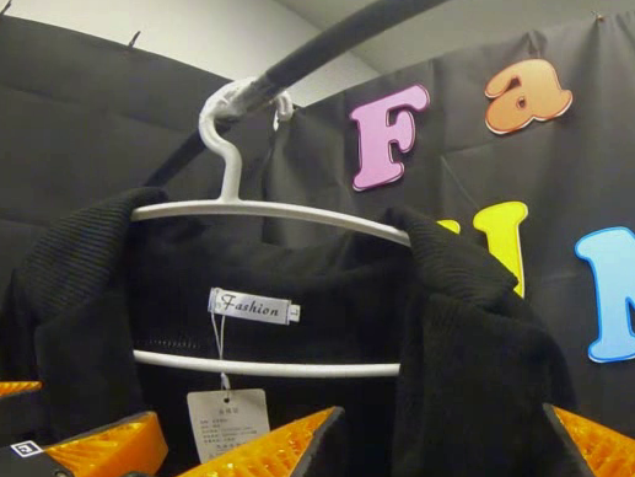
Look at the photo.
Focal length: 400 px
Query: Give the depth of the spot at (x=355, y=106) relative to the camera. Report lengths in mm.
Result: Roughly 1253 millimeters from the viewpoint.
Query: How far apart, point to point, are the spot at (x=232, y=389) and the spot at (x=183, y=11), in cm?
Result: About 249.8 centimeters apart.
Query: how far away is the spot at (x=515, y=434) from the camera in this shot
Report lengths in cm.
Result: It's roughly 13.8 centimeters from the lens.
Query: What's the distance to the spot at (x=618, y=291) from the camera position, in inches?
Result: It's 21.7 inches away.
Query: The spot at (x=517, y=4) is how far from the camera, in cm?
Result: 179.4 centimeters from the camera.
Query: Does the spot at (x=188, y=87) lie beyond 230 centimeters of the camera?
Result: Nope.
